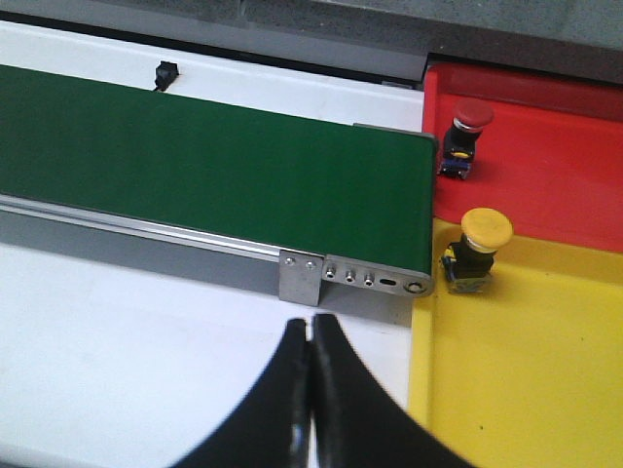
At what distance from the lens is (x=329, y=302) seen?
0.402 meters

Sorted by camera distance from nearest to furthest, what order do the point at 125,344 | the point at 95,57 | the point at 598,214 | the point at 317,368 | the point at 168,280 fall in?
the point at 317,368, the point at 125,344, the point at 168,280, the point at 598,214, the point at 95,57

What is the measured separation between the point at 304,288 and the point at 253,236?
61mm

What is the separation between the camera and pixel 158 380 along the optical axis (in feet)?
1.154

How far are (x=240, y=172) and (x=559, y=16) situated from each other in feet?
1.351

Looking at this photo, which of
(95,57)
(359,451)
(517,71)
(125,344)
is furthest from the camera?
(95,57)

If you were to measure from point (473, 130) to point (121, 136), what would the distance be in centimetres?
31.7

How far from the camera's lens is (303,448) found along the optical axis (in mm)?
66

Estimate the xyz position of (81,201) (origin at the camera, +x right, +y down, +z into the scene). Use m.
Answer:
(-0.173, -0.016, 0.368)

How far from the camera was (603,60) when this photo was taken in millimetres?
514

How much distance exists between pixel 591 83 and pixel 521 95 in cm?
7.5

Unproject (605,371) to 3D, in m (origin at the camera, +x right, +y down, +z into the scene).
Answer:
(0.230, 0.115, 0.373)

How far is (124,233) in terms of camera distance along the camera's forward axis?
0.369 m

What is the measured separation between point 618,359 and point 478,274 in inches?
4.93

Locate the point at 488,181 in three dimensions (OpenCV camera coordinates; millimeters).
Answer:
(186, -42, 499)

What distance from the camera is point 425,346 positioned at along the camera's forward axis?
1.156 feet

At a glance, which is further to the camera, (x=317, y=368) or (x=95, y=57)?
(x=95, y=57)

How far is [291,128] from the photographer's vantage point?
43.3 centimetres

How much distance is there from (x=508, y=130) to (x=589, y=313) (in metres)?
0.235

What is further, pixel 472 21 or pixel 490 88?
pixel 490 88

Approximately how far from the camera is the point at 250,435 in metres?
0.068

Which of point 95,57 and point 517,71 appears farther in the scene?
point 95,57

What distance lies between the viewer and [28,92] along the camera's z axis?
1.468ft
